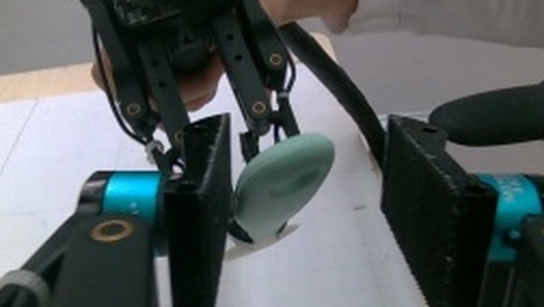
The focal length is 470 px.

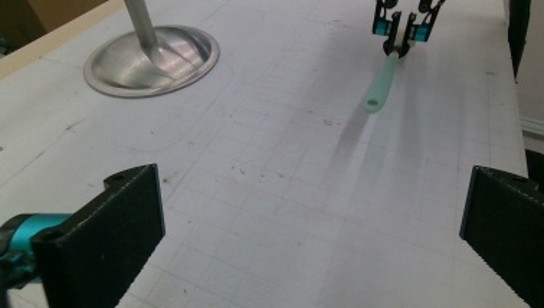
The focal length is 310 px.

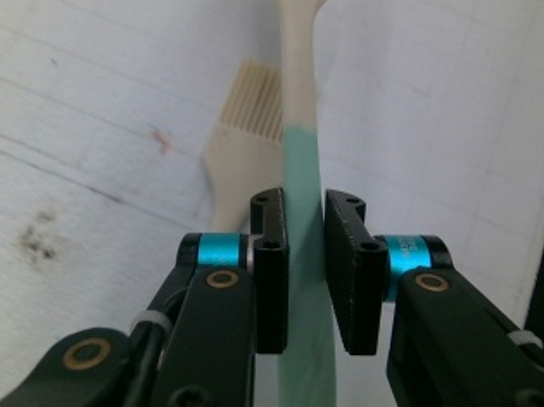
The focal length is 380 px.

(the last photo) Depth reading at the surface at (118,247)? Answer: 13.3 cm
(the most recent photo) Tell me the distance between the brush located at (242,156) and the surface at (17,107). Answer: 8.8 cm
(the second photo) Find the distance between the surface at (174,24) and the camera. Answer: 41.7 cm
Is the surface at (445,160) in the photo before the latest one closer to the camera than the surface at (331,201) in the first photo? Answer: yes
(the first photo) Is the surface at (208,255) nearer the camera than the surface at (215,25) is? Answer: yes
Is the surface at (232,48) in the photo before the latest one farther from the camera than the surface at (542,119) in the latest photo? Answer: yes
